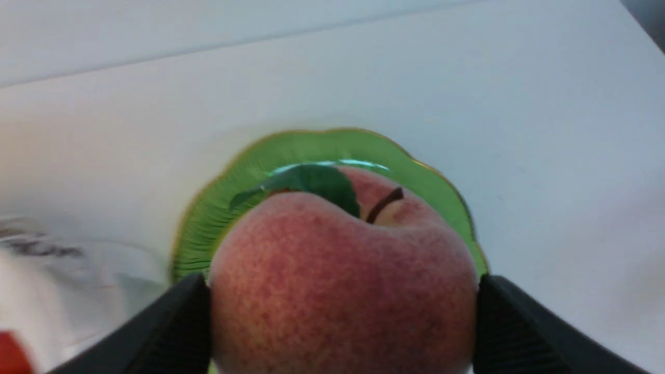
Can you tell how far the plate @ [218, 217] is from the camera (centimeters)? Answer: approximately 36.2cm
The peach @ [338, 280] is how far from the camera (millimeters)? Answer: approximately 95mm
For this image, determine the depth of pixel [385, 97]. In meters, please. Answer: approximately 0.509m
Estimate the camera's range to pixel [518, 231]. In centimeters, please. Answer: approximately 47.7cm
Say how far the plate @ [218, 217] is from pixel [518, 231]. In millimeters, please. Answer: approximately 299mm
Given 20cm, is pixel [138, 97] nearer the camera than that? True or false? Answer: false
